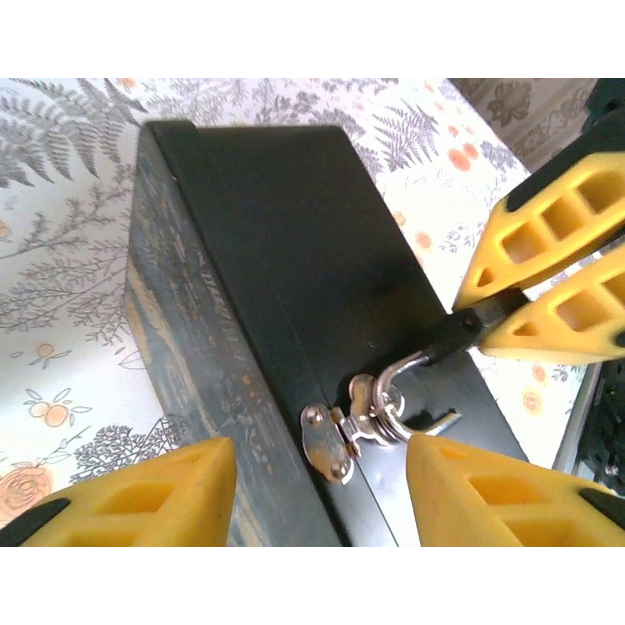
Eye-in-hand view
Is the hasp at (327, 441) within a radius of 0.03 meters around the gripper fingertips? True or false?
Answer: True
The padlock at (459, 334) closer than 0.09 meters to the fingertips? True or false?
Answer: True
